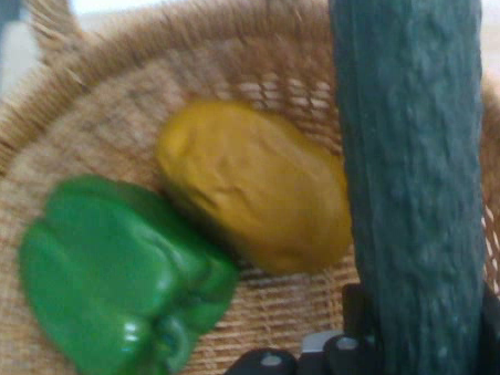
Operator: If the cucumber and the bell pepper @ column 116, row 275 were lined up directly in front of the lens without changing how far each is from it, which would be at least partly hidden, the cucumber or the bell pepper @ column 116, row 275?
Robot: The bell pepper.
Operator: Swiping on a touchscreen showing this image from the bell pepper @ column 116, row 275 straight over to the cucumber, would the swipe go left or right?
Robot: Right.
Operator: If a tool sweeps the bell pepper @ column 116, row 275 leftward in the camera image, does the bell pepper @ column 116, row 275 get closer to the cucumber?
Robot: No.
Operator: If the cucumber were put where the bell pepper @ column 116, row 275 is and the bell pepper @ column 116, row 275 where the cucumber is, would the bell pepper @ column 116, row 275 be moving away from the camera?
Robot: No.
